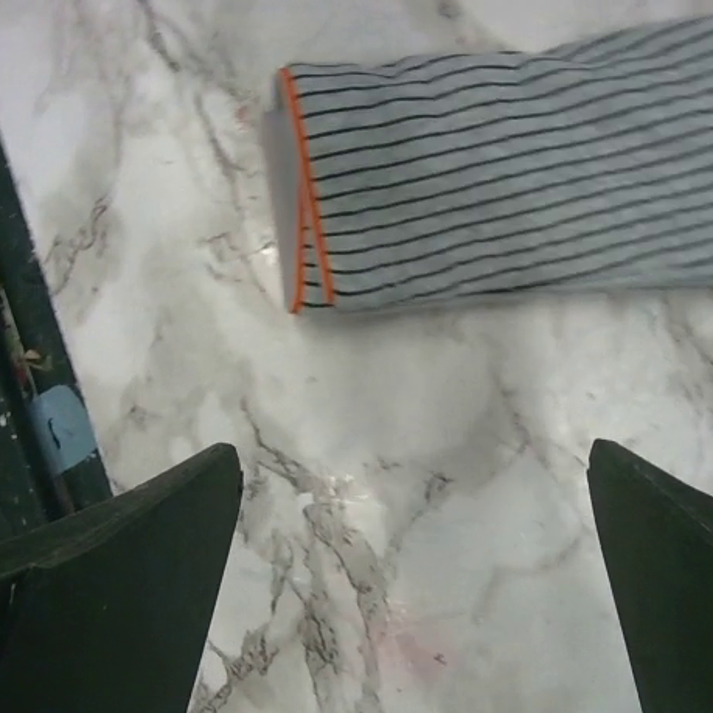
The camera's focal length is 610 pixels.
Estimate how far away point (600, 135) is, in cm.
20.0
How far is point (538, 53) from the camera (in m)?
0.213
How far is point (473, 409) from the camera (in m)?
0.227
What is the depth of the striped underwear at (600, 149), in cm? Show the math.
Real size ~ 8.7 cm
Edges: (595, 39), (608, 287)
Size in the image = sqrt((608 - 595)**2 + (287 - 39)**2) = 248 px
Depth = focal length * real size / size in the image = 610 * 8.7 / 248 = 21.4 cm
